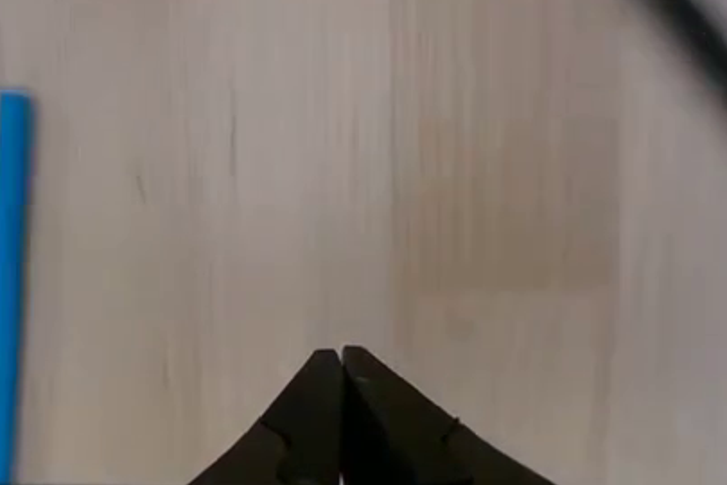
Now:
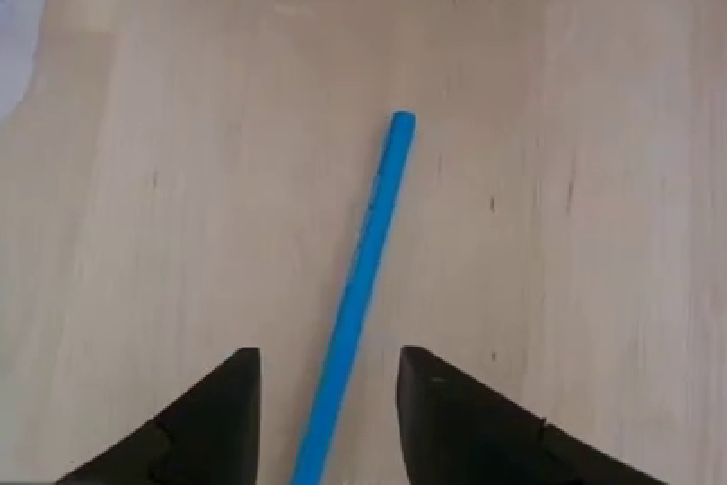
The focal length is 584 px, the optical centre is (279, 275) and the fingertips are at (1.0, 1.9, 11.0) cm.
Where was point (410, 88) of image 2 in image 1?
[21, 55]
